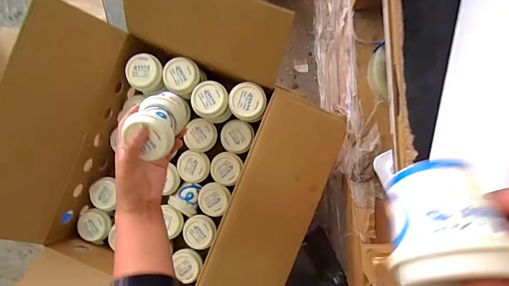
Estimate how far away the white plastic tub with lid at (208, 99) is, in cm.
67.0
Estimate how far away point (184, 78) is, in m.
0.636
